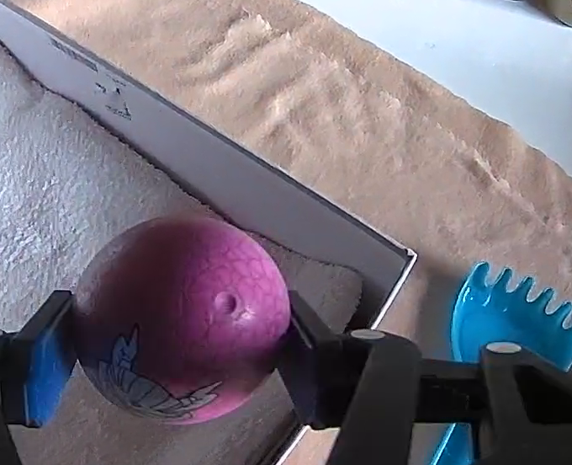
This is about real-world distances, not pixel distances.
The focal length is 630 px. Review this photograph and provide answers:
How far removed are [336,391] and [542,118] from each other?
0.392 metres

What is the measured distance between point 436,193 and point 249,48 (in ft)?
0.530

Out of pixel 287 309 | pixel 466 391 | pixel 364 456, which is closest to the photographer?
pixel 364 456

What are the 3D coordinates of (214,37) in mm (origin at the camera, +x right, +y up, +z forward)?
(-48, 136, 423)

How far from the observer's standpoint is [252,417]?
0.932ft

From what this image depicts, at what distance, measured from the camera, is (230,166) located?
279 millimetres

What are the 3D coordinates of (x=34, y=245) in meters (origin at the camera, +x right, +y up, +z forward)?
(-0.129, -0.008, 0.304)

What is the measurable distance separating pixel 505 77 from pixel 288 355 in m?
0.395

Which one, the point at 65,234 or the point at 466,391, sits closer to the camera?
the point at 466,391

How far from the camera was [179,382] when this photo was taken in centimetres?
10.7

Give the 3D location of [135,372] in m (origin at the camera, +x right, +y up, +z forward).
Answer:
(-0.026, -0.025, 0.107)

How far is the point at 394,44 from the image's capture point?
0.445 meters

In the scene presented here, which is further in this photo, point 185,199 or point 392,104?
point 392,104

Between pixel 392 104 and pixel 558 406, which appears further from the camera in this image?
pixel 392 104

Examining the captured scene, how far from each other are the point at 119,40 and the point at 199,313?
0.353 metres

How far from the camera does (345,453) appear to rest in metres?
0.068

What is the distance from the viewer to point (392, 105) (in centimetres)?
41.5

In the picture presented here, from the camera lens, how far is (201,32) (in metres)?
0.423

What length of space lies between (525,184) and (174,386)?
13.71 inches

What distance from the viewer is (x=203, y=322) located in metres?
0.106

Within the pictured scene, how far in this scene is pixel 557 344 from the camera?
0.334 metres

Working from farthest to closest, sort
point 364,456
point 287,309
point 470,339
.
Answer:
point 470,339
point 287,309
point 364,456

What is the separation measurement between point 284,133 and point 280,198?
12.8 centimetres
